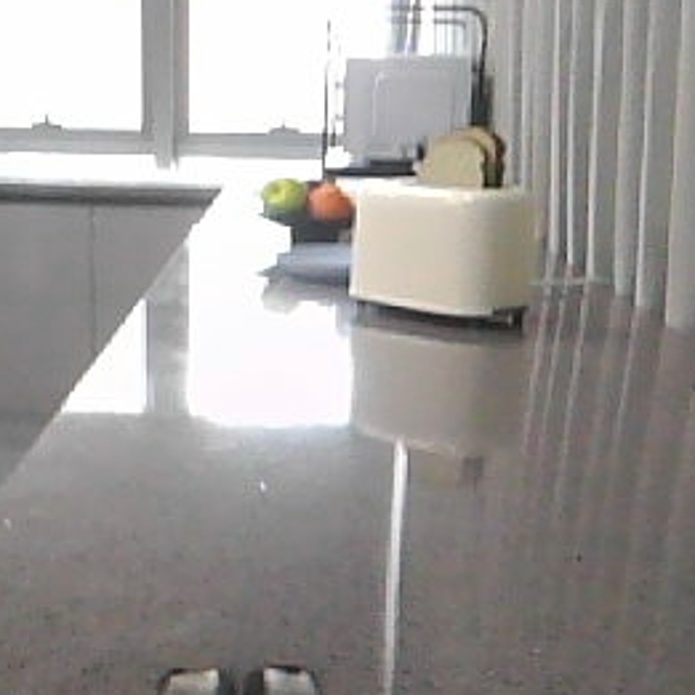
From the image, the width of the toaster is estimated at 0.15 m.
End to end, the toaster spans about 0.23 m.
